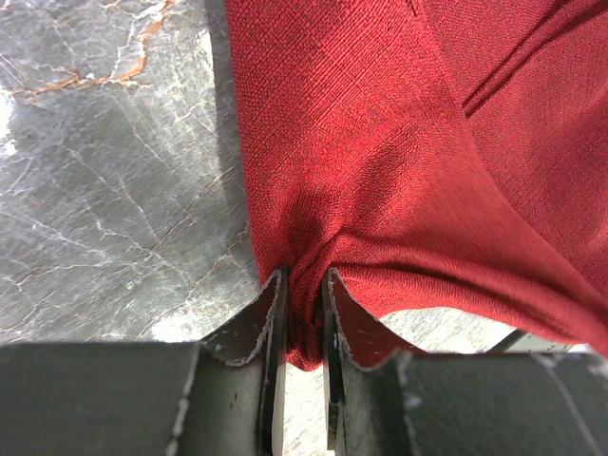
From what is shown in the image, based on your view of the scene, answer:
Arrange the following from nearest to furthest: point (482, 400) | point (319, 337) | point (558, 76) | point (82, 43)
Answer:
point (482, 400) < point (82, 43) < point (319, 337) < point (558, 76)

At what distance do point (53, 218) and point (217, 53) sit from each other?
0.07m

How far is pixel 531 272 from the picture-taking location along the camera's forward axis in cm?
20.7

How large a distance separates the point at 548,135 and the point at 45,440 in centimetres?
23.8

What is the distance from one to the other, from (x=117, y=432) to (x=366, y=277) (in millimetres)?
141

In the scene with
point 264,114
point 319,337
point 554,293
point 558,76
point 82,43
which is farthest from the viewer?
point 554,293

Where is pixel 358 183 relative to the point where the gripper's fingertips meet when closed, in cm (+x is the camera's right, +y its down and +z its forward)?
(2.2, -3.7, 0.4)

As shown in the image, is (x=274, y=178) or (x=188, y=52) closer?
(x=188, y=52)

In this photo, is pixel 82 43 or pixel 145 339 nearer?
pixel 82 43

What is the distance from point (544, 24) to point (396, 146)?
0.09 metres

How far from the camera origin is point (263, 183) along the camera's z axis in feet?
0.43

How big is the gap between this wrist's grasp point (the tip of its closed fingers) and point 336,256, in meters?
0.02

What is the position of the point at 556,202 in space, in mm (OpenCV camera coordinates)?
(145, -16, 217)

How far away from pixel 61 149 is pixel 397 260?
13.4cm

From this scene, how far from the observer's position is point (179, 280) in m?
0.14

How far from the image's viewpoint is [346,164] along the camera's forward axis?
147mm

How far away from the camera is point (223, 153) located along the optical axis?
12.2 cm

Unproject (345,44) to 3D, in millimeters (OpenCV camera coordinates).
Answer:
(12, -60, 121)

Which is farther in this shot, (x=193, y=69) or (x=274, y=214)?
(x=274, y=214)

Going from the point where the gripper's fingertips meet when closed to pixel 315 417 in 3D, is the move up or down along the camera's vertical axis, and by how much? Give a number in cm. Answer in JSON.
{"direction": "down", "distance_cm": 9.8}

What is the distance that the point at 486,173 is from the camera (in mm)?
185

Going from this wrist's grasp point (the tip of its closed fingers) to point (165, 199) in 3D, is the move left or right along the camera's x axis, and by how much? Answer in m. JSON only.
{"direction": "left", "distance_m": 0.045}

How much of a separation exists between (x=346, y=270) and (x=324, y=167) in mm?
45

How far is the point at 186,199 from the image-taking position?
0.12 metres

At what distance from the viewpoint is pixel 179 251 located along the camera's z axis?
13.0 centimetres

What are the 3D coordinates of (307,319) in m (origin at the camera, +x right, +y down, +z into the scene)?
(-0.001, 0.034, 0.140)

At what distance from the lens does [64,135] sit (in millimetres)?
98
